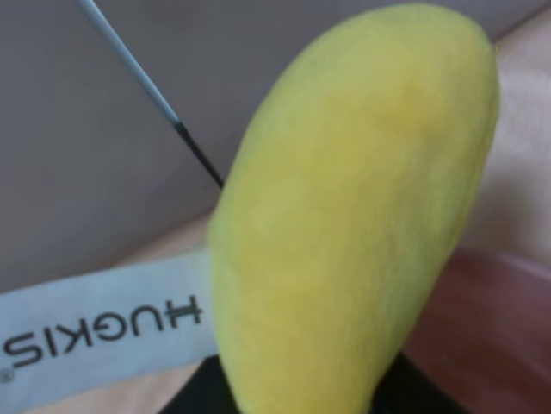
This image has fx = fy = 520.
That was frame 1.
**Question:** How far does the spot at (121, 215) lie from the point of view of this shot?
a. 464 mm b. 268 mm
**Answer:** b

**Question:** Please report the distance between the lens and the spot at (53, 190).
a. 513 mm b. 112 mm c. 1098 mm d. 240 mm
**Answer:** d

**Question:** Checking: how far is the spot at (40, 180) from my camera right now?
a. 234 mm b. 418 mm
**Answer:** a

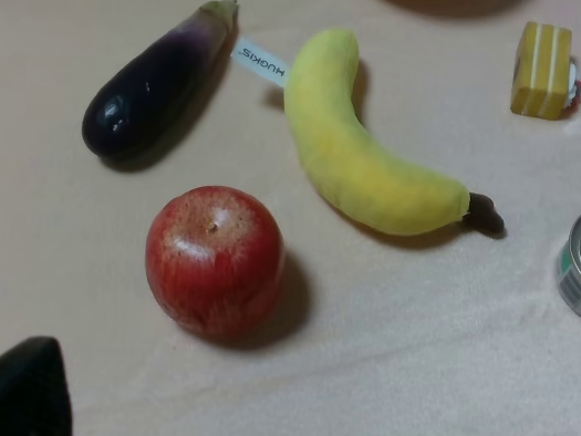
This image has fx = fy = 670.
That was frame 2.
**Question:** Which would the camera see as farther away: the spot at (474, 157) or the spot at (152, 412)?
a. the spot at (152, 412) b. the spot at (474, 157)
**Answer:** b

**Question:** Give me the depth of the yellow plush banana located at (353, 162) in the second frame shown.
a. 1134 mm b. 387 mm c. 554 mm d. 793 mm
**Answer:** b

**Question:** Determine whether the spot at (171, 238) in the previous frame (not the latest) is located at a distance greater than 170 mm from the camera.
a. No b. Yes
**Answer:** b

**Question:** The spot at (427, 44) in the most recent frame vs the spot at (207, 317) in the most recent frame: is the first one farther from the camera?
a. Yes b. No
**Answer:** a

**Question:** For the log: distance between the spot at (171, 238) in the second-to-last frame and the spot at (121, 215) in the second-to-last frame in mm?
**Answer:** 29 mm

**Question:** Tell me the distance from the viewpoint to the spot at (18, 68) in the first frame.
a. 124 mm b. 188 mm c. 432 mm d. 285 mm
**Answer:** b

